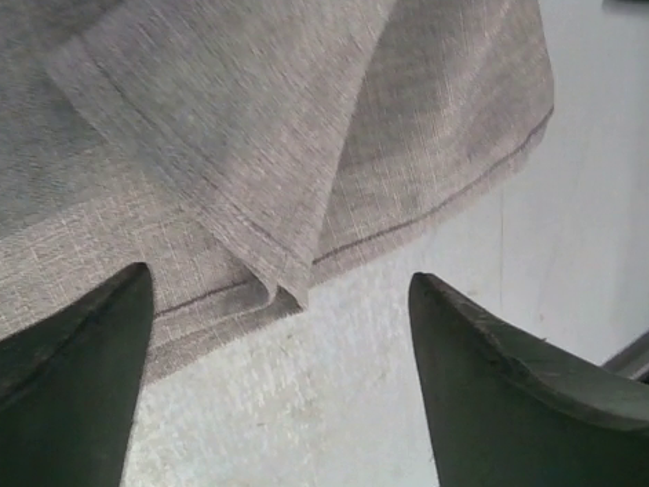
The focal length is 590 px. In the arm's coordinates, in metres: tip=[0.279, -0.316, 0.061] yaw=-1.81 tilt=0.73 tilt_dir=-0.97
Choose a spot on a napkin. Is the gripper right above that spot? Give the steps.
Napkin: pixel (250, 159)
Spot straight below the gripper: (225, 244)
Gap right in the picture ≈ 0.011 m
Gap up in the picture ≈ 0.023 m
Picture right, in the arm's axes = (cos(yaw), sin(yaw)) = (cos(-1.81), sin(-1.81)) = (-0.237, -0.972)
Picture up, in the arm's axes = (-sin(yaw), cos(yaw)) = (0.972, -0.237)
Move = gap right × picture right + gap up × picture up = 0.011 × (-0.237, -0.972) + 0.023 × (0.972, -0.237) = (0.020, -0.016) m
Target = tip + move = (0.279, -0.316) + (0.020, -0.016) = (0.299, -0.332) m
Length of the move = √(0.020² + (-0.016)²) = 0.026 m
Lined up (within 0.02 m)? 0.026 ≥ 0.02, so no
